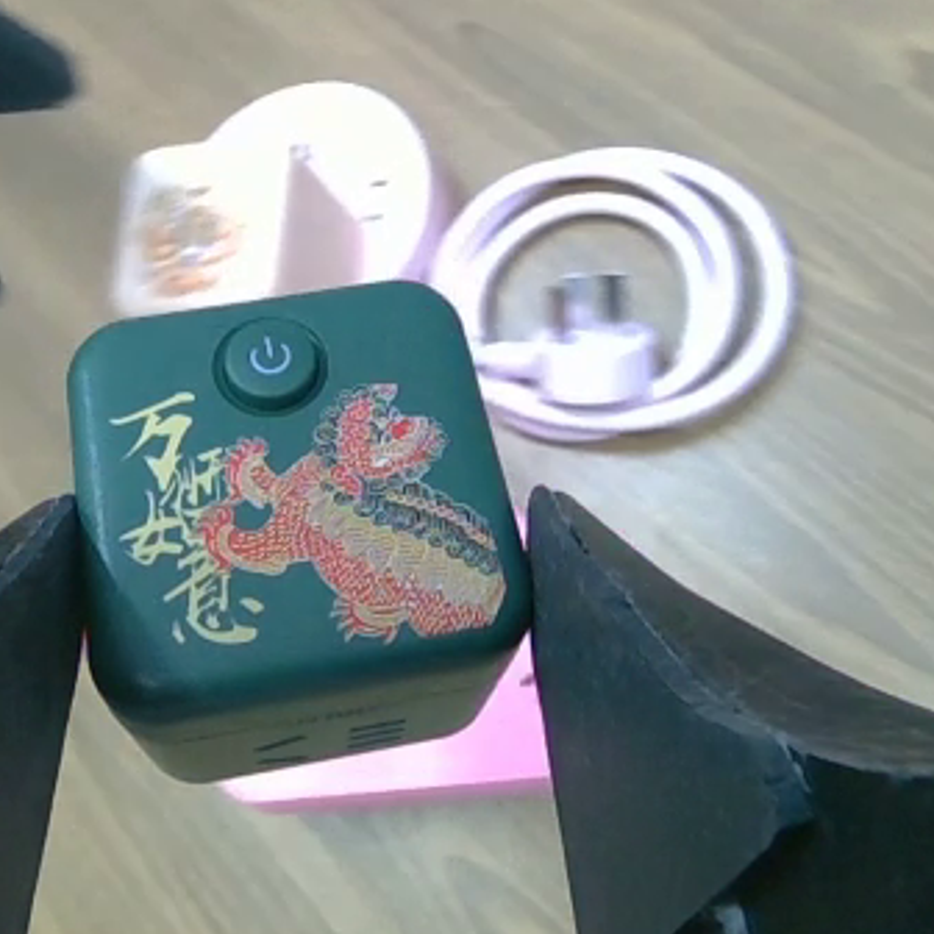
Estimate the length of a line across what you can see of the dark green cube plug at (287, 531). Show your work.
Actual size ≈ 5.4 cm
Opposite edges: (91, 563), (508, 496)
Size in the image = √((508 - 91)² + (563 - 496)²) = 422 px
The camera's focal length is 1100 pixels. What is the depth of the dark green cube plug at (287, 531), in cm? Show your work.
Distance from the camera = focal length × actual size / size in the image = 1100 × 5.4 / 422 = 14.1 cm
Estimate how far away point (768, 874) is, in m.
0.065
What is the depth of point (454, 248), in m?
0.375
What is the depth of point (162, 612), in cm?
13.4
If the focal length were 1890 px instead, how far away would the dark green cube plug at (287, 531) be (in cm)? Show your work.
Distance from the camera = focal length × actual size / size in the image = 1890 × 5.4 / 422 = 24.2 cm
